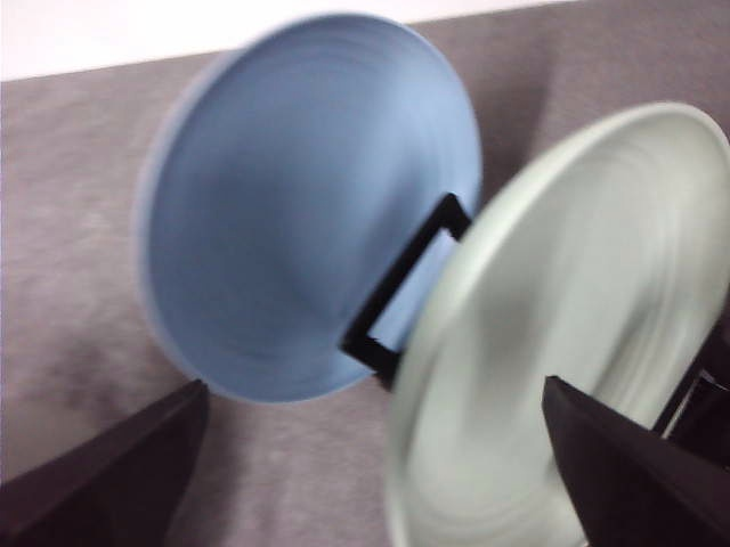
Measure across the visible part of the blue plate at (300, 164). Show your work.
True size: about 19.1 cm
Edge pixels: (189, 374), (408, 28)
Apparent size = sqrt((408 - 189)^2 + (374 - 28)^2) = 409 px
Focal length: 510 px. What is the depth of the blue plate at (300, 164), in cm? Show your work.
Distance from the camera = focal length * true size / apparent size = 510 * 19.1 / 409 = 23.8 cm
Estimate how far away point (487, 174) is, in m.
0.359
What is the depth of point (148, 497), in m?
0.097
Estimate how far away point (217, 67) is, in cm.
21.1
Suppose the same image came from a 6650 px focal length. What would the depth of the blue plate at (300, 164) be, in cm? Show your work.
Distance from the camera = focal length * true size / apparent size = 6650 * 19.1 / 409 = 310.6 cm
